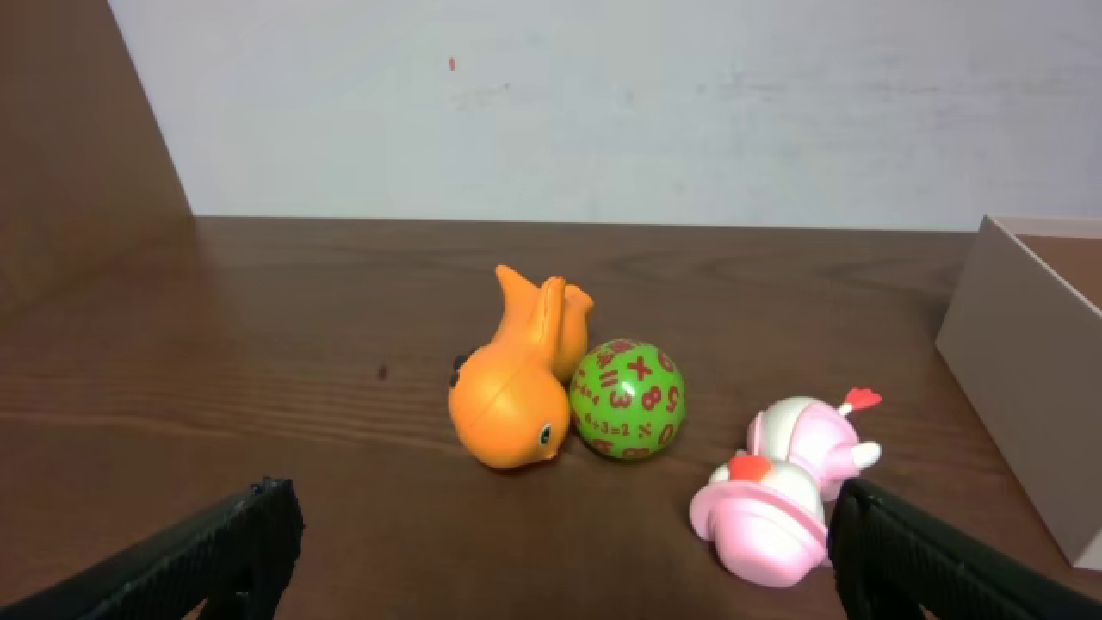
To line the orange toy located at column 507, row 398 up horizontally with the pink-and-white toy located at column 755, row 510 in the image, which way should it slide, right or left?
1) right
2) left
1
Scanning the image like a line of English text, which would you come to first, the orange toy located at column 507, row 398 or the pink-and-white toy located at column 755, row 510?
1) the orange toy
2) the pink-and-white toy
1
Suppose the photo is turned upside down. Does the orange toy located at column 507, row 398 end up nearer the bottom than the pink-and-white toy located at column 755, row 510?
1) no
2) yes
2
